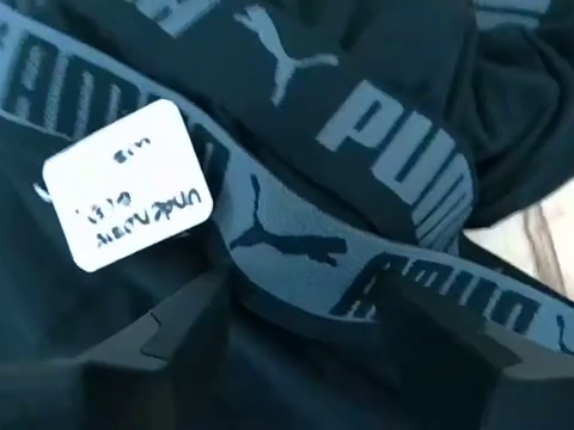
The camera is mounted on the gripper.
> Tell me how far into the scene the grey lettered waistband at pixel 292,244 sits, measured from the camera. Give it in cm. Number only. If it isn't there, say "unknown".
10.6
> Is the gap between the camera and the white tag at pixel 124,185 smaller than 7.9 centimetres? Answer yes or no. If it isn't there, say "unknown".
no
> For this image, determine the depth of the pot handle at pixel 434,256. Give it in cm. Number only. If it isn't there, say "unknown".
unknown
